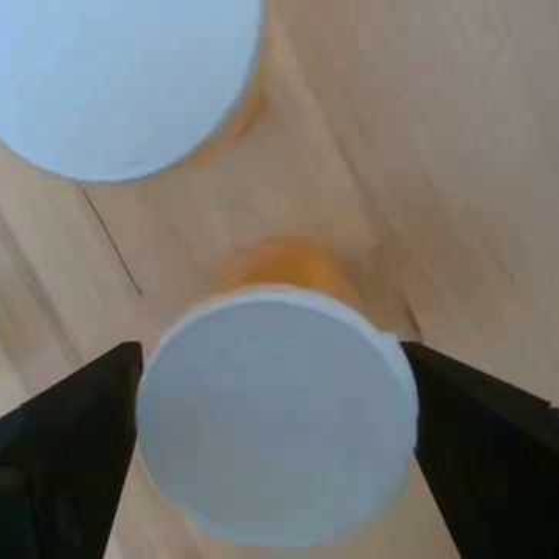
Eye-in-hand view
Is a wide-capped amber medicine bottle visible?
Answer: Yes
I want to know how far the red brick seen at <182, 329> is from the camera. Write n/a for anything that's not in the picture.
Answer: n/a
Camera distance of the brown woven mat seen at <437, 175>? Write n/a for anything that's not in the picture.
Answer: n/a
